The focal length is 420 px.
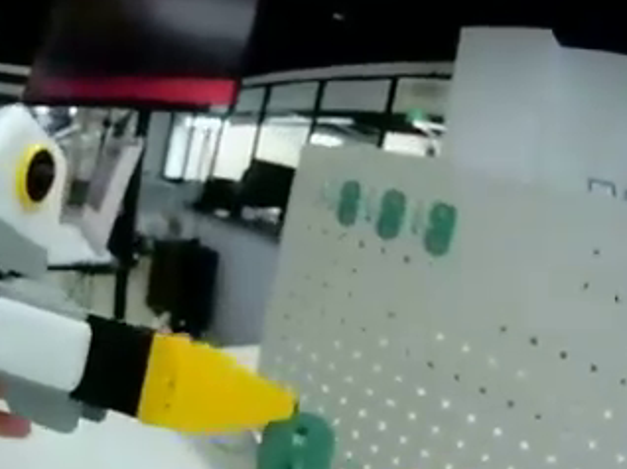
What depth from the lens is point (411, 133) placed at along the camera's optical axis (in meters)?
3.843

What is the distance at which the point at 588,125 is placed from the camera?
2220 mm

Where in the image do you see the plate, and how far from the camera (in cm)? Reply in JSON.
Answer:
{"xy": [596, 389], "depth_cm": 22.8}

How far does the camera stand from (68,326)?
97 millimetres

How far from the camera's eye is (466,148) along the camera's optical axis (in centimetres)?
275.3

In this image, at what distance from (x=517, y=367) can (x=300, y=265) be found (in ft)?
0.822

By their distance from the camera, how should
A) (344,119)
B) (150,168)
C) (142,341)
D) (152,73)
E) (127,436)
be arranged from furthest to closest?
(150,168) > (344,119) > (152,73) > (127,436) > (142,341)

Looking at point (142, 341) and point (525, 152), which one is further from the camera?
point (525, 152)

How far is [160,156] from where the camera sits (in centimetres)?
519.2

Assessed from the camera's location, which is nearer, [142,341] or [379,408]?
[142,341]

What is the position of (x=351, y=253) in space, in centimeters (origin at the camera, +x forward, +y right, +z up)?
(40.0, 3.7, -1.8)

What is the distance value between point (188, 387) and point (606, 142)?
2.852 m

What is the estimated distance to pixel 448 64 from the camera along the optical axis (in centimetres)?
344.9

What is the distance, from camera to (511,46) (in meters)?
2.537

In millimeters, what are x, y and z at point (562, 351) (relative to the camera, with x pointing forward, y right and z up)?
(251, 178, -78)

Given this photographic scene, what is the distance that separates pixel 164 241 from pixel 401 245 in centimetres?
275.1

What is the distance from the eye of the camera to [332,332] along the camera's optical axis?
0.410 m

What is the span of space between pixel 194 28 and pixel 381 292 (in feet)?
1.975
